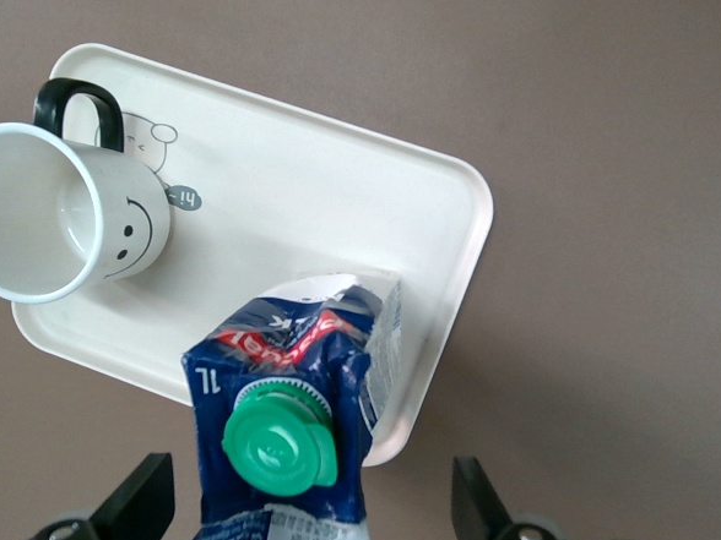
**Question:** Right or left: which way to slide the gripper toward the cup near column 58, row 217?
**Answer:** left

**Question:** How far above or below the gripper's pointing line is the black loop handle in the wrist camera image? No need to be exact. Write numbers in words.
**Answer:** sixteen centimetres up

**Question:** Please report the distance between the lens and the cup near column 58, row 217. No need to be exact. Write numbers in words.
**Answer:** thirty-two centimetres

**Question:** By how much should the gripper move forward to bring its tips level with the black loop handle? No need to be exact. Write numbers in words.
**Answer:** twelve centimetres

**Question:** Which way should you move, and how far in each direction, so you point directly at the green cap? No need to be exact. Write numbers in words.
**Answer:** one centimetre to the left and two centimetres up

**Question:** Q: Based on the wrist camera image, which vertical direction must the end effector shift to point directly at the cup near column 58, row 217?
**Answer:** up

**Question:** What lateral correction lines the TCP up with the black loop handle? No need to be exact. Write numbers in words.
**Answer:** fifteen centimetres to the left

